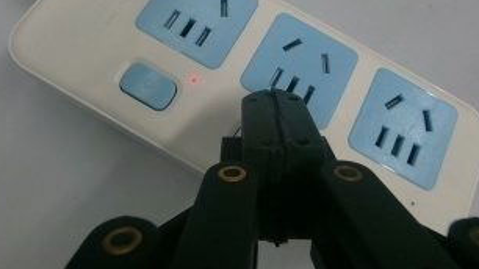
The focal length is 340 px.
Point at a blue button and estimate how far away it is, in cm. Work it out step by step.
Location: (147, 86)
Endpoints: (123, 73), (172, 98)
Size in pixels = √((172 - 123)² + (98 - 73)²) = 55 px
Physical size ≈ 1.8 cm
Depth = focal length × physical size / size in pixels = 340 × 1.8 / 55 = 11.1 cm
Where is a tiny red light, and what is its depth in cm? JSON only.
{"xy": [194, 78], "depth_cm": 11.7}
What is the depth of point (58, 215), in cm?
12.5
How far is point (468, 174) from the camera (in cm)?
11.9
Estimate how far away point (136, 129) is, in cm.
11.1
